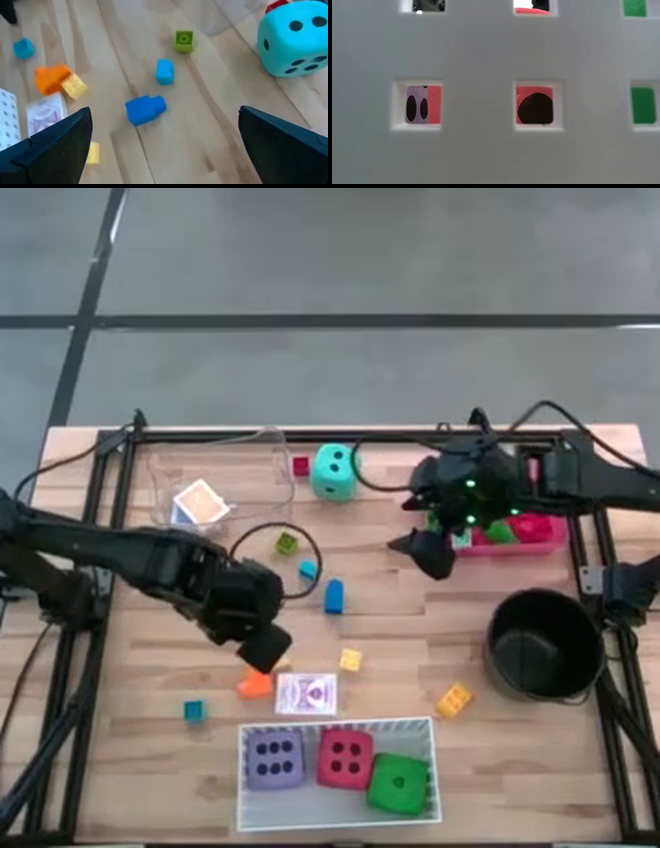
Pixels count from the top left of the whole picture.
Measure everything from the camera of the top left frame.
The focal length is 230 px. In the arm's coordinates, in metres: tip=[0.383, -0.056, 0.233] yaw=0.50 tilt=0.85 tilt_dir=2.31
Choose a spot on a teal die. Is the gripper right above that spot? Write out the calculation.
Teal die: pixel (300, 37)
Going straight down, the gripper lands at: (201, 166)
Error right in the image ≈ 0.139 m
Error up in the image ≈ 0.143 m
Image right, in the arm's axes = (cos(yaw), sin(yaw)) = (cos(0.50), sin(0.50)) = (0.878, 0.479)
Image up, in the arm's axes = (-sin(yaw), cos(yaw)) = (-0.479, 0.878)
Move = error right × image right + error up × image up = 0.139 × (0.878, 0.479) + 0.143 × (-0.479, 0.878) = (0.054, 0.192) m
Goal = tip + move = (0.383, -0.056) + (0.054, 0.192) = (0.437, 0.136) m
Distance to move = √(0.054² + 0.192²) = 0.199 m
Lined up (within 0.02 m)? 0.199 ≥ 0.02, so no
